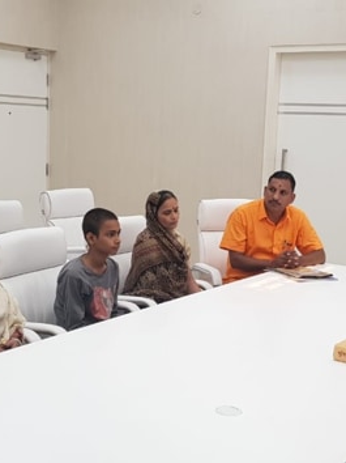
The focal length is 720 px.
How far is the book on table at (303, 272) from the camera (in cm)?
376.2
